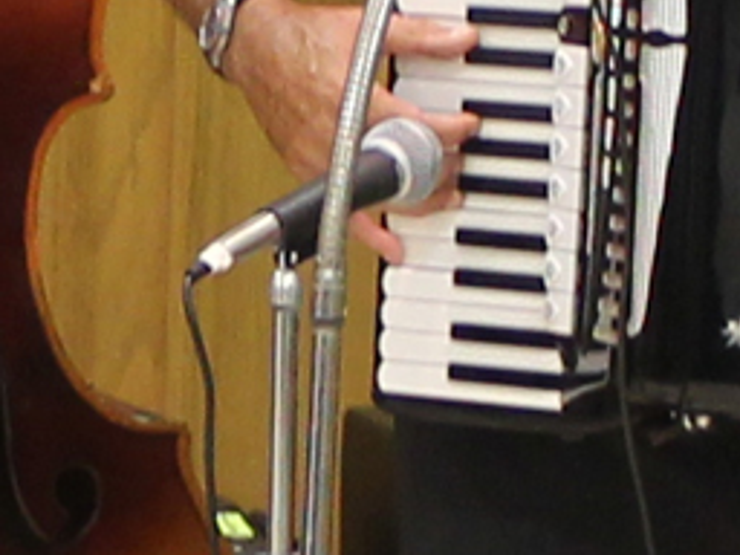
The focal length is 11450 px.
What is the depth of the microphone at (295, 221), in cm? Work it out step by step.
Edge pixels: (193, 282), (421, 123)
Physical size parallel to the image plane ≈ 13.1 cm
Apparent size = sqrt((421 - 193)^2 + (282 - 123)^2) = 278 px
Distance = focal length * physical size / apparent size = 11450 * 13.1 / 278 = 539.6 cm
